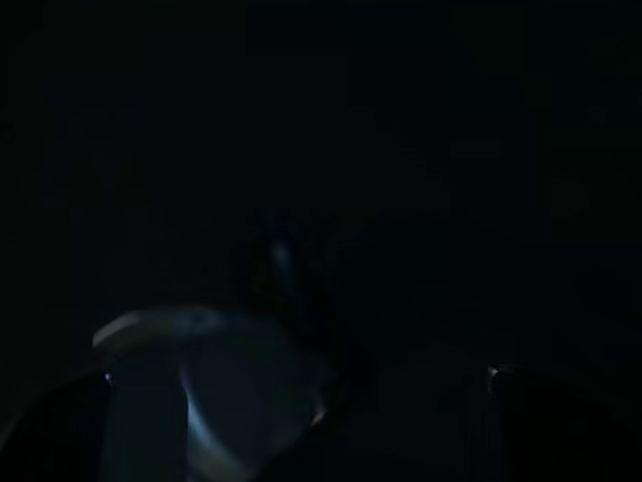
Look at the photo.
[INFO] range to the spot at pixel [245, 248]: 22.6 inches
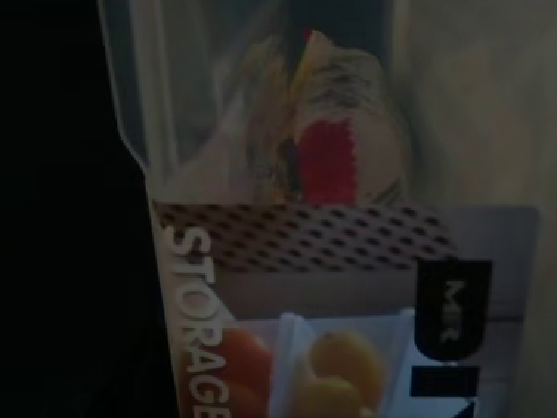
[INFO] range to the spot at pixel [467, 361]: 2.4 inches
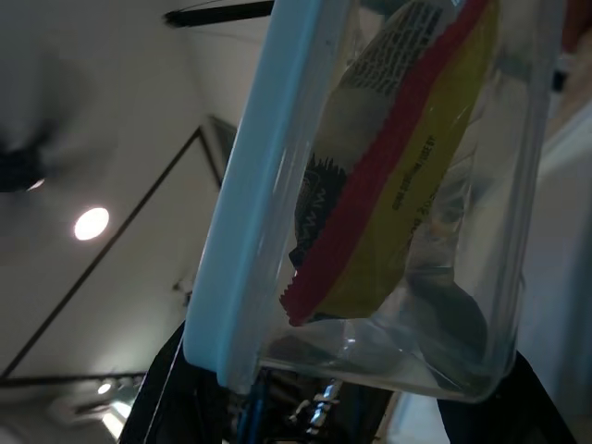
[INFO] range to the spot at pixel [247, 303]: 2.5 inches
